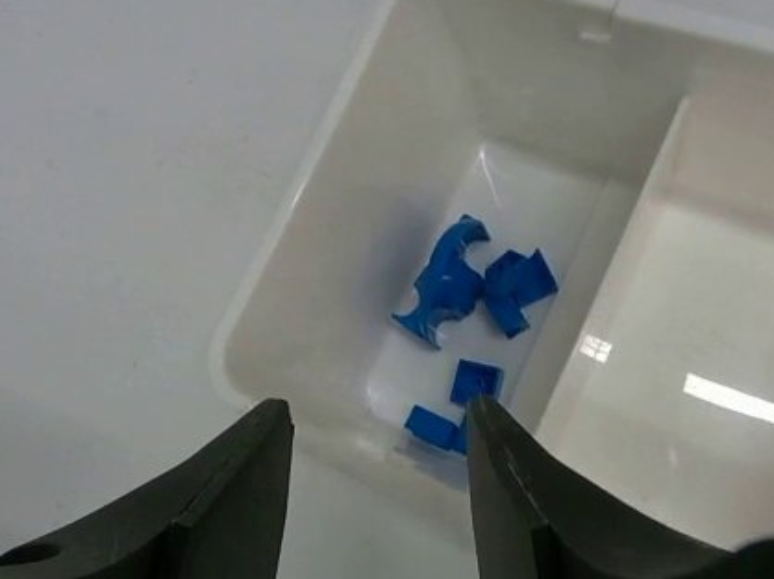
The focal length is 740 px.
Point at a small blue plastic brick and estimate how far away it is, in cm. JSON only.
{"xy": [476, 378], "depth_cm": 27.0}
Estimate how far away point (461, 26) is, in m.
0.230
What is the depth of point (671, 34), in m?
0.189
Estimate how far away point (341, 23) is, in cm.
32.8
